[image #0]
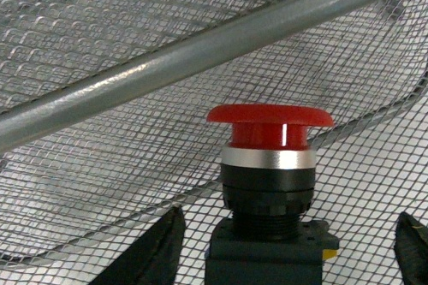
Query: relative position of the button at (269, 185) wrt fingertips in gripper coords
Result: 0.4 centimeters left, 0.9 centimeters up, 0.0 centimeters back.
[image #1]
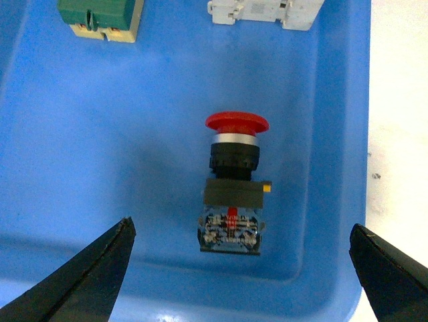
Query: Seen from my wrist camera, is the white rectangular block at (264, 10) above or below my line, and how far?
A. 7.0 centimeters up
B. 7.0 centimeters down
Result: A. 7.0 centimeters up
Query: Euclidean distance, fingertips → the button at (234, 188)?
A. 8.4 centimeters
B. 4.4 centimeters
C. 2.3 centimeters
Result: B. 4.4 centimeters
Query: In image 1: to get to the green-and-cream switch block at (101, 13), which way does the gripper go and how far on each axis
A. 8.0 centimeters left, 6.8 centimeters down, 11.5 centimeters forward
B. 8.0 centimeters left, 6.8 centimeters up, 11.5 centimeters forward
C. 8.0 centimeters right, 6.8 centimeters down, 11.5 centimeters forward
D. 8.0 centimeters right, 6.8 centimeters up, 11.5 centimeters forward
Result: B. 8.0 centimeters left, 6.8 centimeters up, 11.5 centimeters forward
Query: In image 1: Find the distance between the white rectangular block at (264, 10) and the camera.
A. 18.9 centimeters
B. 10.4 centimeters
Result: A. 18.9 centimeters
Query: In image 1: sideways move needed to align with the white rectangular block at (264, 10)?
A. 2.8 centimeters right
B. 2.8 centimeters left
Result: A. 2.8 centimeters right
